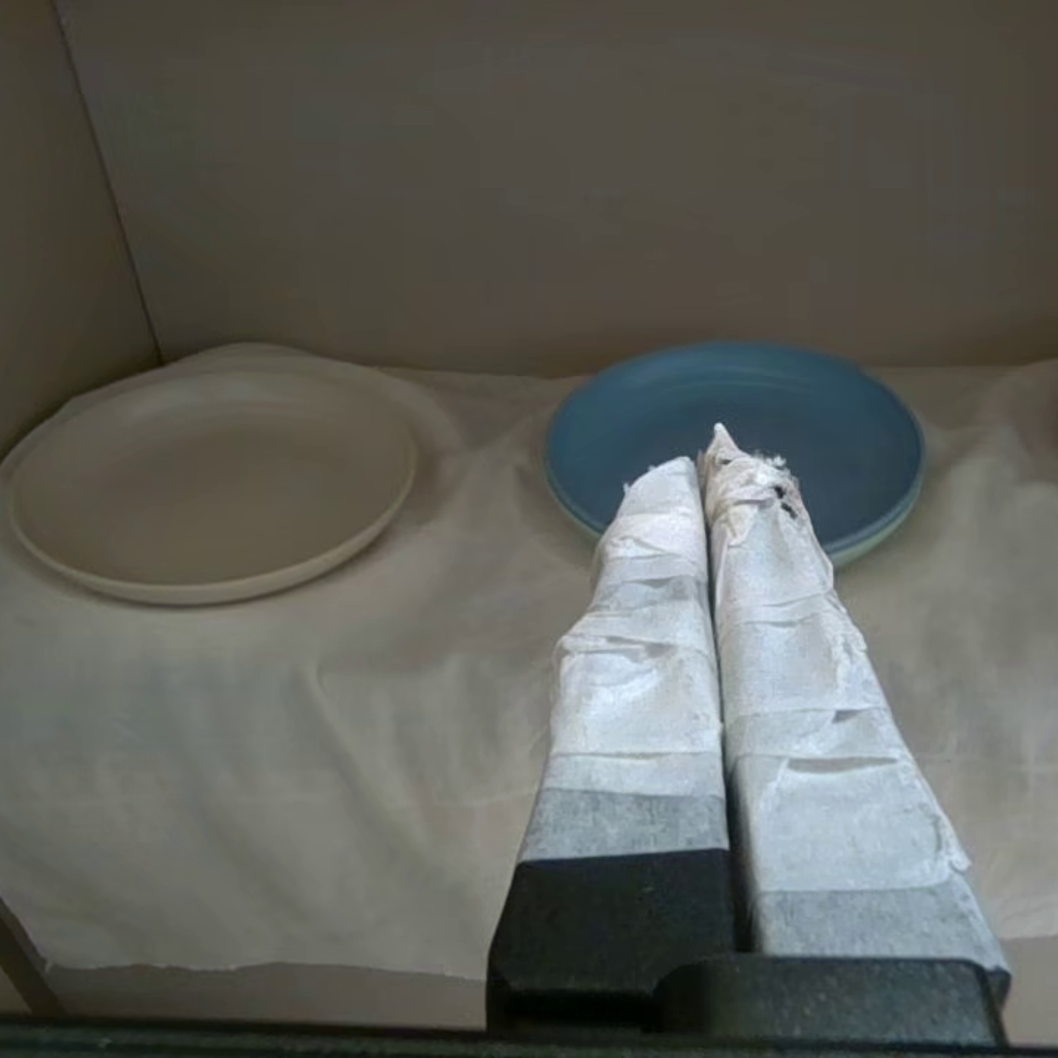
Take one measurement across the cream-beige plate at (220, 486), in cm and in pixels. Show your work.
Physical size ≈ 20.0 cm
Edge pixels: (10, 506), (415, 468)
Size in the image = √((415 - 10)² + (506 - 468)²) = 407 px
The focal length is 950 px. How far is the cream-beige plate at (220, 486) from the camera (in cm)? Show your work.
Distance = focal length · physical size / size in the image = 950 · 20.0 / 407 = 46.7 cm
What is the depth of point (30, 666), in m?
0.421
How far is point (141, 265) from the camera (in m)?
0.642
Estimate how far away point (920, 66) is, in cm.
57.7
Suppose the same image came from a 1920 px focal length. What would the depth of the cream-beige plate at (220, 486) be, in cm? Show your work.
Distance = focal length · physical size / size in the image = 1920 · 20.0 / 407 = 94.3 cm
